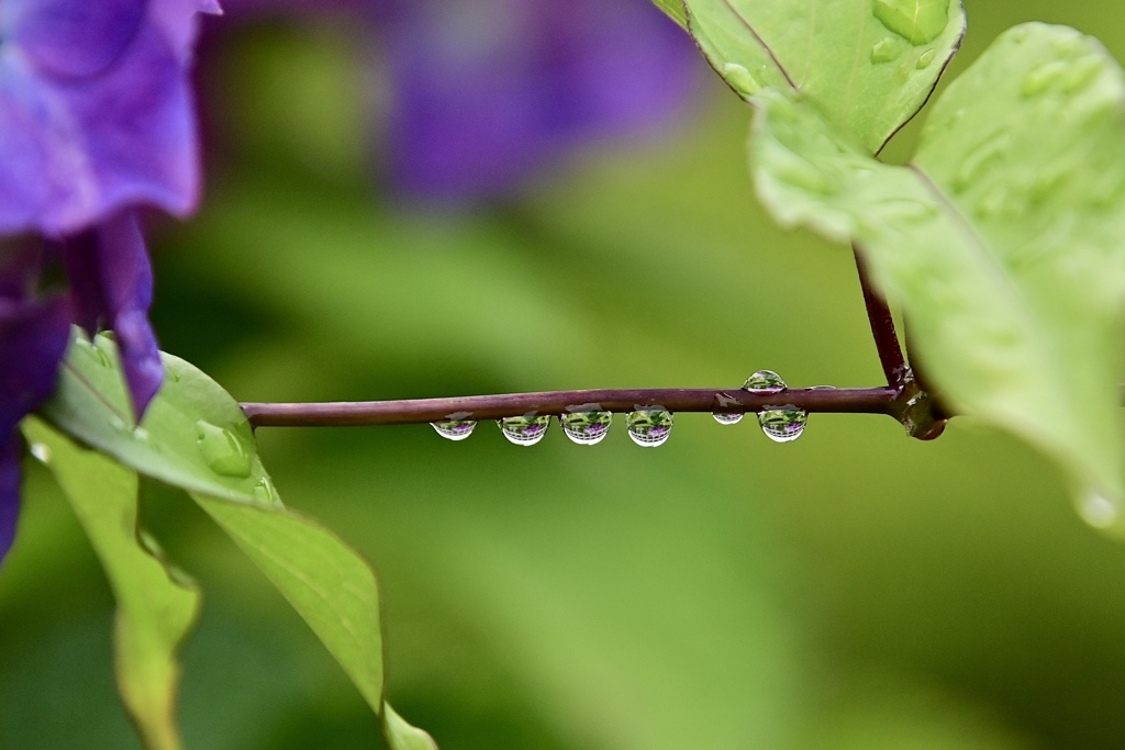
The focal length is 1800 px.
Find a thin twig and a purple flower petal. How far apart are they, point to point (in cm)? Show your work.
Thin twig: at (575, 402), depth ≈ 11.7 cm
Purple flower petal: at (118, 297), depth ≈ 10.4 cm
Offset across the image ≈ 2.7 cm
Depth offset = 11.7 − 10.4 = 1.3 cm
Straight-line distance = √(offset across the image² + depth offset²) = √(2.7² + 1.3²) = 3.0 cm
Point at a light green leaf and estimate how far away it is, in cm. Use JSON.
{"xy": [166, 429], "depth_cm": 11.4}
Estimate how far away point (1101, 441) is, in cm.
8.9
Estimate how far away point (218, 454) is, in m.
0.117
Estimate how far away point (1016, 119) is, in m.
0.106
